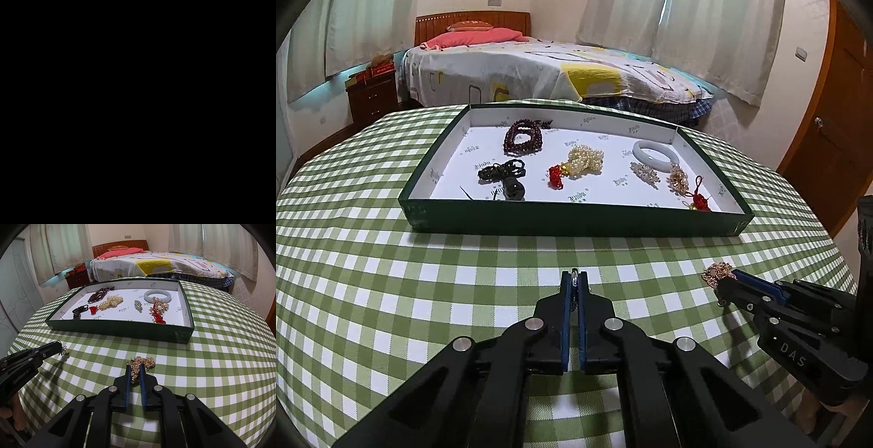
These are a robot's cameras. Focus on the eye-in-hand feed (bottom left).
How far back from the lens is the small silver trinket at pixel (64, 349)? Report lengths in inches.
6.1

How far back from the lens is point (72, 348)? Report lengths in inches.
6.7

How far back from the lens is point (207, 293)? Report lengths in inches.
10.0

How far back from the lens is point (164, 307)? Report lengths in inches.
8.1

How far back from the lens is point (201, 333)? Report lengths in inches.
6.3

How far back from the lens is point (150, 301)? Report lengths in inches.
9.0

